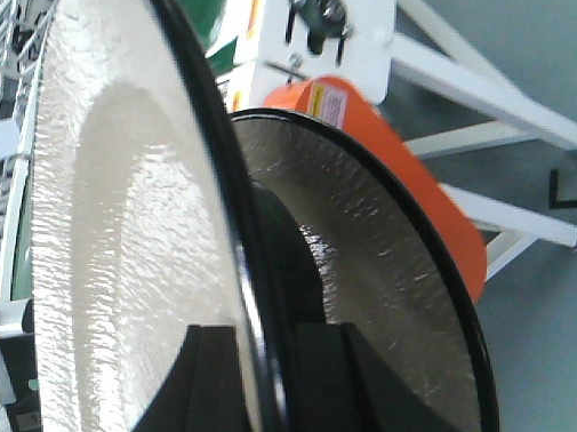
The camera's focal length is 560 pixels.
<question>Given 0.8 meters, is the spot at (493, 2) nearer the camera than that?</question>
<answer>No</answer>
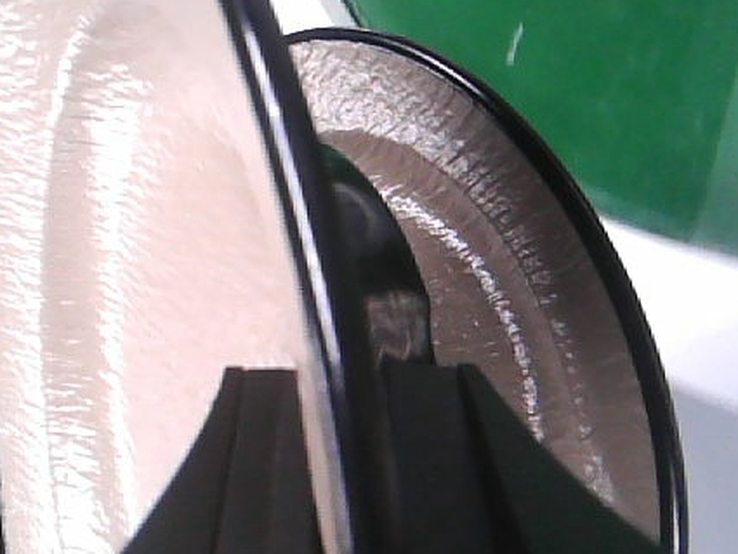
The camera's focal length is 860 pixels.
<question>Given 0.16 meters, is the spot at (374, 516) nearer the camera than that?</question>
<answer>Yes</answer>
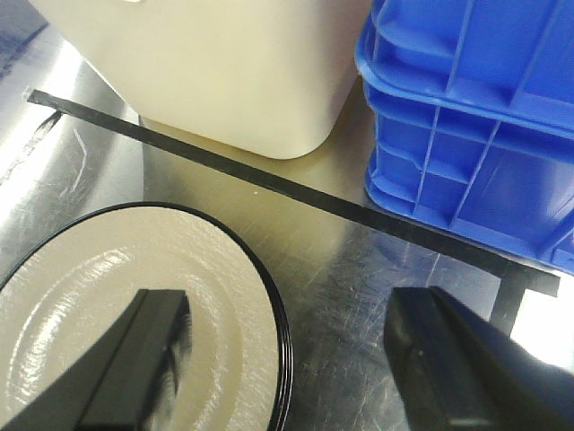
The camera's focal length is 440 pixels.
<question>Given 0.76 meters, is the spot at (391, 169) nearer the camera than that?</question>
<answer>Yes</answer>
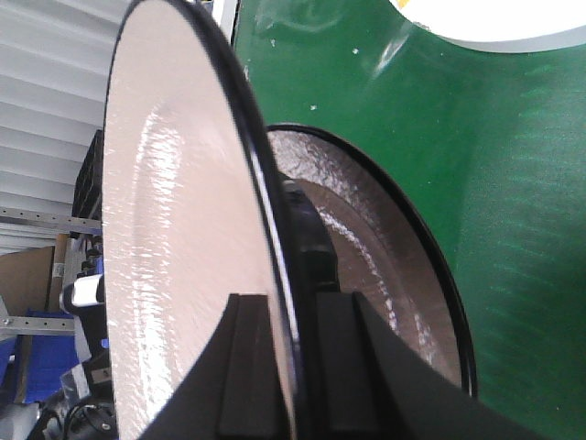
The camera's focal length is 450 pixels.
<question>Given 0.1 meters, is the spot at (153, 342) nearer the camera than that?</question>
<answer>No</answer>
